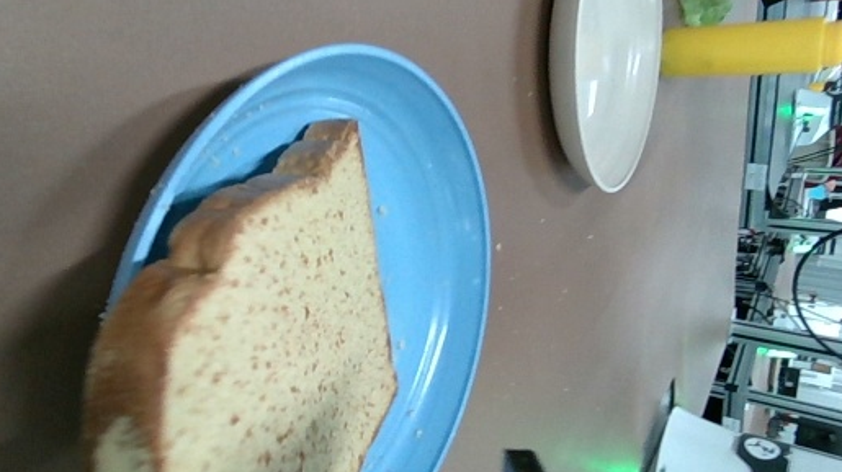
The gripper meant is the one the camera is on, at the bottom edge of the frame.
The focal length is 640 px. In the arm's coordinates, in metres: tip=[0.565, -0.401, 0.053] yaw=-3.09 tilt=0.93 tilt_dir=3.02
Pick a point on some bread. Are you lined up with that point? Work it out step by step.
Bread: pixel (252, 397)
Going straight down, the gripper lands at: (296, 452)
Gap right in the image ≈ -0.016 m
Gap up in the image ≈ 0.024 m
Image right, in the arm's axes = (cos(yaw), sin(yaw)) = (cos(-3.09), sin(-3.09)) = (-0.999, -0.052)
Image up, in the arm's axes = (-sin(yaw), cos(yaw)) = (0.052, -0.999)
Move = gap right * image right + gap up * image up = -0.016 * (-0.999, -0.052) + 0.024 * (0.052, -0.999) = (0.017, -0.023) m
Target = tip + move = (0.565, -0.401) + (0.017, -0.023) = (0.582, -0.424) m
Distance to move = sqrt(0.017^2 + (-0.023)^2) = 0.029 m
Lined up (within 0.02 m)? 0.029 >= 0.02, so no
